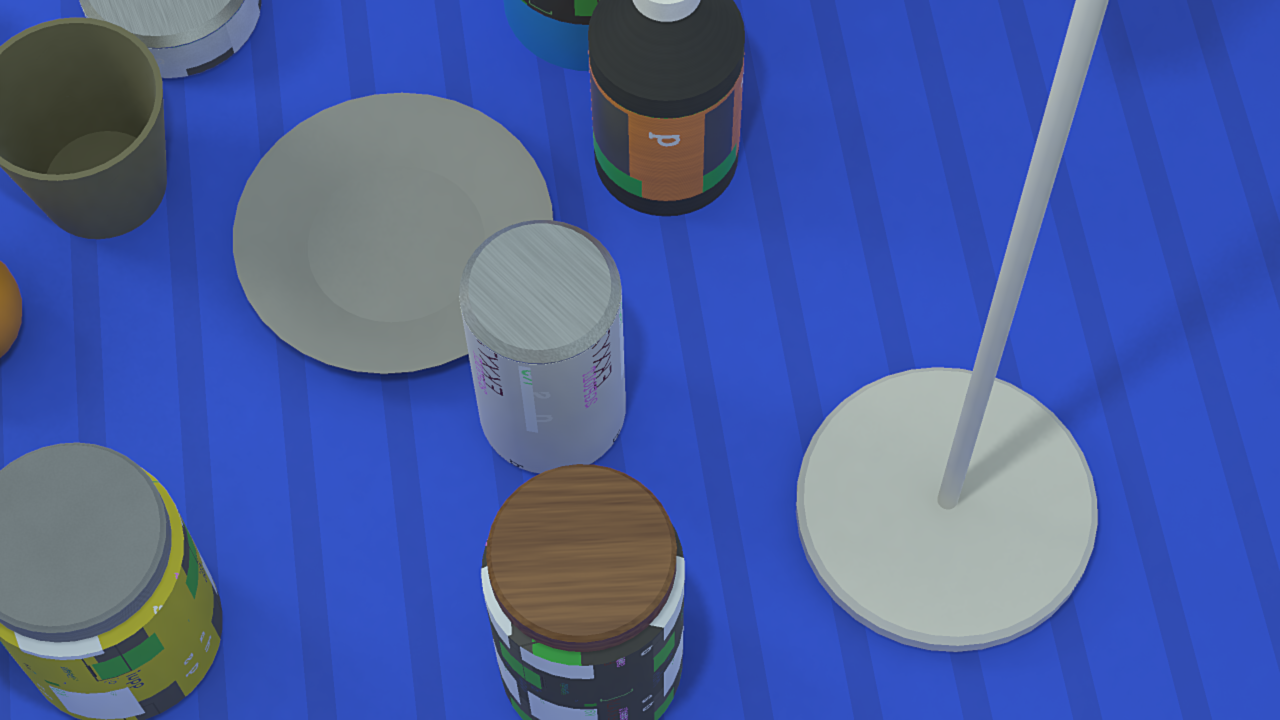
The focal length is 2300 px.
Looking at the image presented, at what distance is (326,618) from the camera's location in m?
1.000

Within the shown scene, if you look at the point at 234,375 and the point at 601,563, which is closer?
the point at 601,563

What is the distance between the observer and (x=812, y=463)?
1.015 metres

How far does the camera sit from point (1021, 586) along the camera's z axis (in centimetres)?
98.9

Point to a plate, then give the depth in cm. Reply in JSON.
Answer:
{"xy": [379, 227], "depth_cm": 108.0}

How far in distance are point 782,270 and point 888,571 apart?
161 millimetres

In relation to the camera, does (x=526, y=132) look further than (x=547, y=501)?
Yes

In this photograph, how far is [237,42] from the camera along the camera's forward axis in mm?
1119

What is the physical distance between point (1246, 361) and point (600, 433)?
299mm

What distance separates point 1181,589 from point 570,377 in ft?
0.942

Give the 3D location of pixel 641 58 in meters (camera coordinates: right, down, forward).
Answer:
(0.001, -0.129, 0.988)

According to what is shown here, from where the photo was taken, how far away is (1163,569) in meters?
1.006

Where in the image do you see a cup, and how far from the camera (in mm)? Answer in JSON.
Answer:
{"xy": [83, 124], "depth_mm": 1098}

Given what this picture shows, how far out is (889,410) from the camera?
102.6 centimetres

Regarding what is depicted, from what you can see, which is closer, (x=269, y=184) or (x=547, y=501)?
(x=547, y=501)

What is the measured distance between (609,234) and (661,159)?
0.192 ft

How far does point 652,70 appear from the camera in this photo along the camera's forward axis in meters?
0.989

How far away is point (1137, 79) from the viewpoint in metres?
1.117

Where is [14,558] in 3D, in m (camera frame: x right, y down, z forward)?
(-0.242, 0.077, 0.890)
